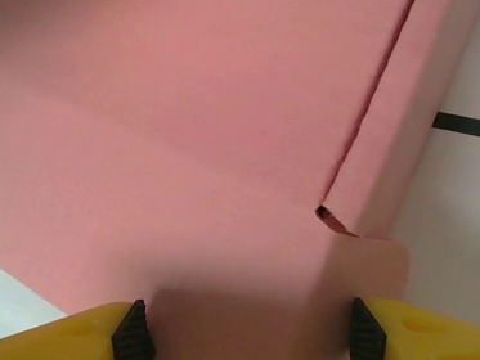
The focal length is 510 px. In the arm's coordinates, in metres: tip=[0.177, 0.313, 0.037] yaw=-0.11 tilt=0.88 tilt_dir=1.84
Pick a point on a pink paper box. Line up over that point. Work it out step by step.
Pink paper box: at (129, 109)
Where the gripper would land: (247, 327)
Gap right in the picture ≈ -0.020 m
Gap up in the picture ≈ 0.042 m
Picture right, in the arm's axes = (cos(yaw), sin(yaw)) = (cos(-0.11), sin(-0.11)) = (0.994, -0.110)
Picture up, in the arm's axes = (-sin(yaw), cos(yaw)) = (0.110, 0.994)
Move = gap right · picture right + gap up · picture up = -0.020 · (0.994, -0.110) + 0.042 · (0.110, 0.994) = (-0.015, 0.044) m
New position = tip + move = (0.177, 0.313) + (-0.015, 0.044) = (0.162, 0.357) m
Length of the move = √((-0.015)² + 0.044²) = 0.046 m
Lined up before the move (within 0.02 m)? 0.046 ≥ 0.02, so no
